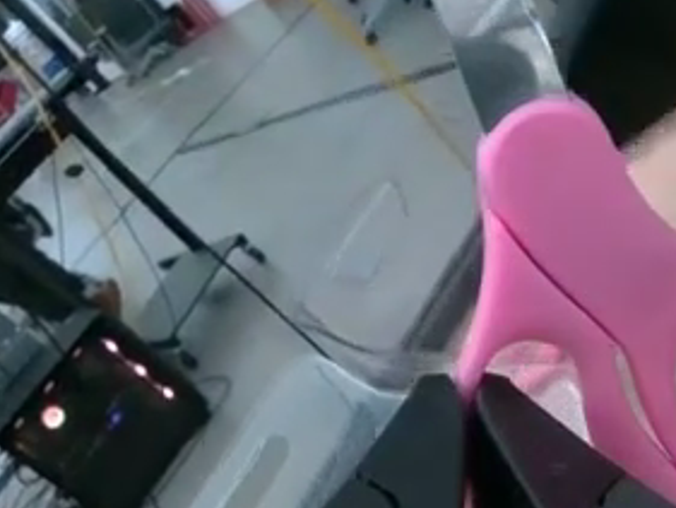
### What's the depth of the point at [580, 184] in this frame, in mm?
98mm

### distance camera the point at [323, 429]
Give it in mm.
423mm

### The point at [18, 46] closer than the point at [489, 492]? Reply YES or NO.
NO

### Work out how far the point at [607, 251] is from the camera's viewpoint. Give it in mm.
99mm

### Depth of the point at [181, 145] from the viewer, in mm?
4904mm

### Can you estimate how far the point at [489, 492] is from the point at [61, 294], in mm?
2912mm

